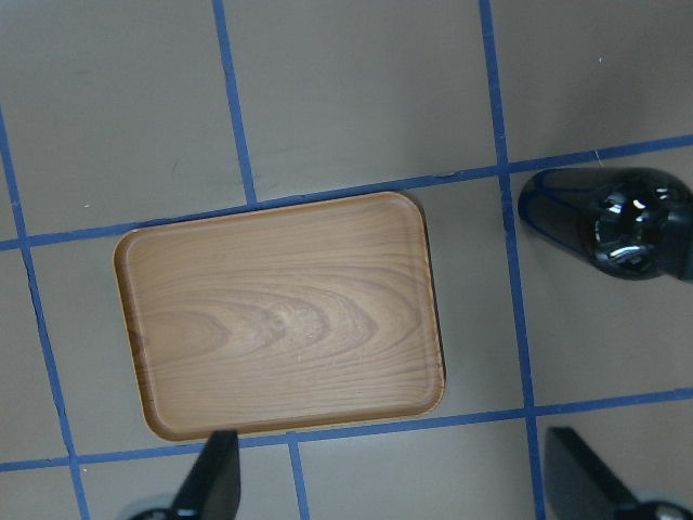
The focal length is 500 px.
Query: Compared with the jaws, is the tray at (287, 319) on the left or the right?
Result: left
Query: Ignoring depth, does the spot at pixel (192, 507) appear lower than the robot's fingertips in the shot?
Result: yes
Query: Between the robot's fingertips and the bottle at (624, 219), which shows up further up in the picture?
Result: the bottle at (624, 219)
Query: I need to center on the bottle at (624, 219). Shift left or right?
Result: right
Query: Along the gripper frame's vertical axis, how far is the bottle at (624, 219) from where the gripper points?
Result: up: 68 millimeters
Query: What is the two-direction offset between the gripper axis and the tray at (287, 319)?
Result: left: 75 millimeters and down: 36 millimeters
